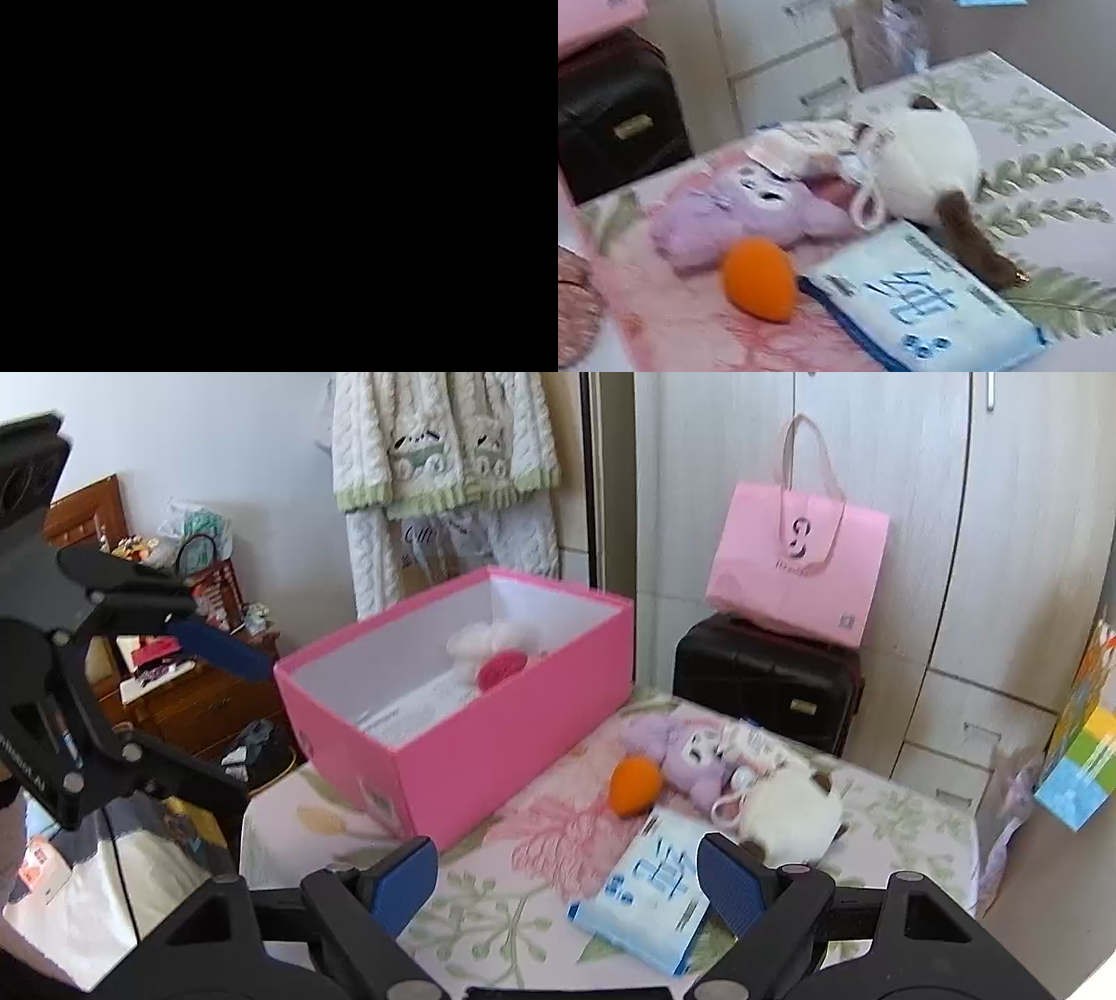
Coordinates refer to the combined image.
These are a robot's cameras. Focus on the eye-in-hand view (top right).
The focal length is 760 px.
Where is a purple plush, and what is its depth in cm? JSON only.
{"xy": [756, 211], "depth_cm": 45.2}
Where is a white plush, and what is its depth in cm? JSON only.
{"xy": [928, 155], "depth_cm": 43.9}
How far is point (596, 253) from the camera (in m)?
0.485
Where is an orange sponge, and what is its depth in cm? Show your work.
Position in the image: (758, 277)
Edge pixels: (748, 237), (769, 323)
Size in pixels = sqrt((769 - 748)**2 + (323 - 237)**2) = 89 px
Real size ~ 5.0 cm
Depth = focal length * real size / size in pixels = 760 * 5.0 / 89 = 42.7 cm
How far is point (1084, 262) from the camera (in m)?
0.450
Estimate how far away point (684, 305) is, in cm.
44.7
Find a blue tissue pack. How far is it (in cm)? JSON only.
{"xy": [928, 322], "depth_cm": 40.0}
